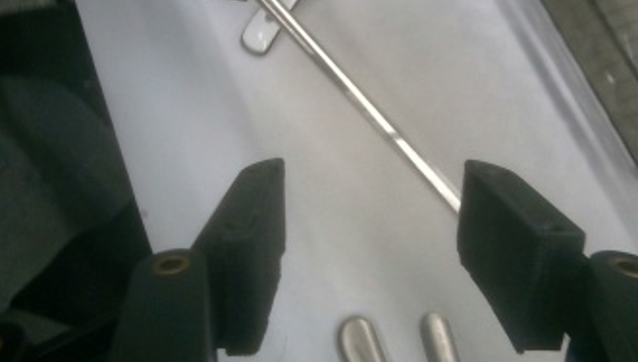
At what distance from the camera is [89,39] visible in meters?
0.224

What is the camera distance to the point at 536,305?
70 mm

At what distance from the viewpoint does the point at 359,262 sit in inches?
8.00

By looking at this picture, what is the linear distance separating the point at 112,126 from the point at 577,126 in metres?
0.247

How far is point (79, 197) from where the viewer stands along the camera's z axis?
0.845 ft

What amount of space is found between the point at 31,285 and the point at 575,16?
0.328 m

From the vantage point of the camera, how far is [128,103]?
217mm

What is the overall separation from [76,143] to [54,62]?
109mm

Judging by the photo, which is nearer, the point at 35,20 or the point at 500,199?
the point at 500,199

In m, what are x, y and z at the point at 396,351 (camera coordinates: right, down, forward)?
(0.036, 0.078, 0.195)

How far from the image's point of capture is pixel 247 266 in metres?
0.073

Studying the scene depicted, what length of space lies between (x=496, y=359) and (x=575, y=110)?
0.456ft

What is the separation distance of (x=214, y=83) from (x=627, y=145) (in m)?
0.223

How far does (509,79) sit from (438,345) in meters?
0.146

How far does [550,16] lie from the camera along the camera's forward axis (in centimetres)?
23.7

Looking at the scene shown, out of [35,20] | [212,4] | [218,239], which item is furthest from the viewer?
[35,20]

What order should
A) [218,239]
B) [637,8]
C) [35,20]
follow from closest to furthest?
[218,239] < [637,8] < [35,20]

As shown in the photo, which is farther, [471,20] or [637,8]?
[471,20]

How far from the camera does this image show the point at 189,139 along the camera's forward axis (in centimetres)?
21.4

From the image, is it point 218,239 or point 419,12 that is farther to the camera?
point 419,12

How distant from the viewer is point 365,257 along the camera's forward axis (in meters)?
0.204

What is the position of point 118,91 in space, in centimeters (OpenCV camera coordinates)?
(-10.3, -4.7, 21.8)

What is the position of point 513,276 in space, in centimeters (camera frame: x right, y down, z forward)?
(3.5, 1.7, 7.5)
